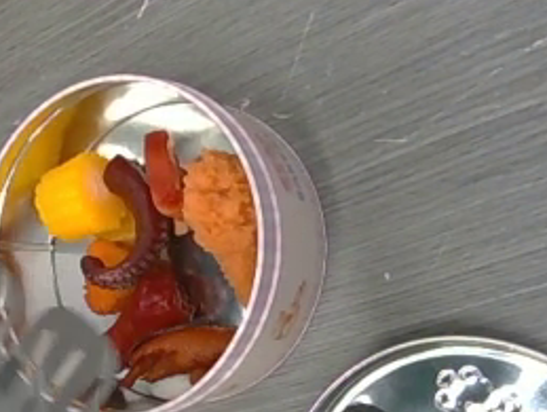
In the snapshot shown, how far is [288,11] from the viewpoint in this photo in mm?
370

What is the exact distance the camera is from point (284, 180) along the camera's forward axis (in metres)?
0.324

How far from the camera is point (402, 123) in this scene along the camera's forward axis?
1.142 feet

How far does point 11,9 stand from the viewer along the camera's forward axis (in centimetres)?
42.6

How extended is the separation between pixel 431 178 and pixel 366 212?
28 millimetres

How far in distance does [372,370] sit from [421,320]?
0.090 ft

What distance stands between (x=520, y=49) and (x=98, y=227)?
179mm

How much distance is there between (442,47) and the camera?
1.132ft

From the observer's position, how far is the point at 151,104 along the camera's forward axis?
35.1 centimetres

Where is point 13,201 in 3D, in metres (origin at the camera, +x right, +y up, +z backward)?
(-0.114, 0.003, -0.358)

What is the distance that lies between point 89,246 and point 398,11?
16.3cm

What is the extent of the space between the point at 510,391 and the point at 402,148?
0.101 metres

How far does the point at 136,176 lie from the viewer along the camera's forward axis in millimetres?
360

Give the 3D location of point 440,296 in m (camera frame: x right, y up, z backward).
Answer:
(0.063, -0.036, -0.337)

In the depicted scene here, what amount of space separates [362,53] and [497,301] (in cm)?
11.1

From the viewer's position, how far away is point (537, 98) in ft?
1.087

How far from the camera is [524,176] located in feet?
1.083

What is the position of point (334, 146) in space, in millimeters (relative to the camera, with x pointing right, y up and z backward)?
(24, 23, -358)
